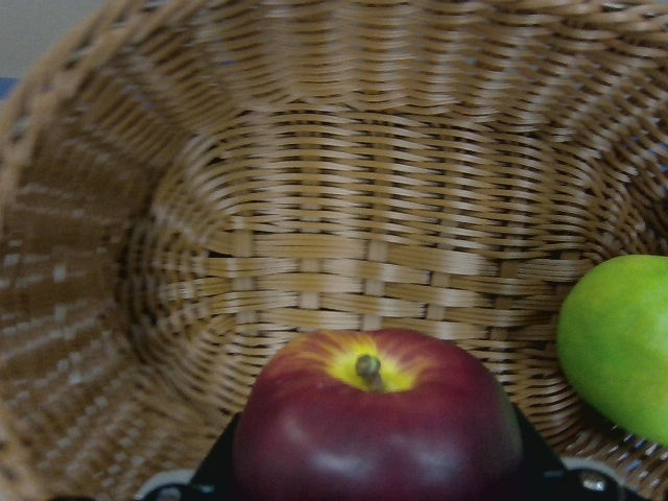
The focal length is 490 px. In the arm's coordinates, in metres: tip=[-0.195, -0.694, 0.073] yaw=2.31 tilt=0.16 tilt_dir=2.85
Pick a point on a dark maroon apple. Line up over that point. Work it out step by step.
Dark maroon apple: at (377, 428)
Spot straight below the gripper: (341, 366)
Offset right in the picture ≈ -0.008 m, ignoring height (the point only appears right of the landing spot because of the viewpoint)
Offset up in the picture ≈ 0.018 m, ignoring height (the point only appears below the landing spot because of the viewpoint)
Picture right, in the arm's axes = (cos(yaw), sin(yaw)) = (cos(2.31), sin(2.31)) = (-0.674, 0.739)
Picture up, in the arm's axes = (-sin(yaw), cos(yaw)) = (-0.739, -0.674)
Move = offset right × picture right + offset up × picture up = -0.008 × (-0.674, 0.739) + 0.018 × (-0.739, -0.674) = (-0.008, -0.018) m
Goal = tip + move = (-0.195, -0.694) + (-0.008, -0.018) = (-0.203, -0.712) m
Distance to move = √((-0.008)² + (-0.018)²) = 0.01970 m
Lined up already (within 0.02 m)? 0.01970 < 0.02, so yes
